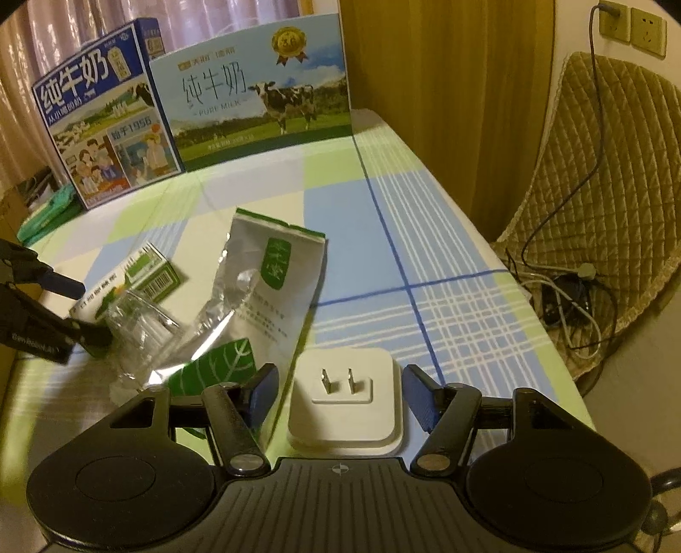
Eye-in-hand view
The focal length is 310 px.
### Point (x=271, y=380) to the box at (x=141, y=277), how far? Round it. Answer in a sentence.
Measured point to point, point (x=271, y=380) and the box at (x=141, y=277) are 8 inches apart.

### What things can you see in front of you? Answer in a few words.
Milk cartons, silvery pouch, small box, clear plastic item, white plug adapter, checked tablecloth, quilted chair, cables, wall sockets, curtain, another black gripper.

### Which would the camera see as farther away: the box at (x=141, y=277) or the foil pouch at (x=264, y=289)? Answer in a sentence.
Between the foil pouch at (x=264, y=289) and the box at (x=141, y=277), the one that lies farther from the camera is the box.

### camera to point (x=271, y=380) distance pls
Round it. Answer in a sentence.
In this image, the depth of point (x=271, y=380) is roughly 5 inches.

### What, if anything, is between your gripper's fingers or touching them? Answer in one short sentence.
A white square plug-in adapter with two metal prongs is between my gripper's fingers.

### So which is further, point (x=410, y=209) or the quilted chair at (x=604, y=204)? Answer in a sentence.
Comparing point (x=410, y=209) with the quilted chair at (x=604, y=204), the object at greater depth is the quilted chair at (x=604, y=204).

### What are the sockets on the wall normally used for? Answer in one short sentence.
They are used to supply electricity to devices that are plugged into them.

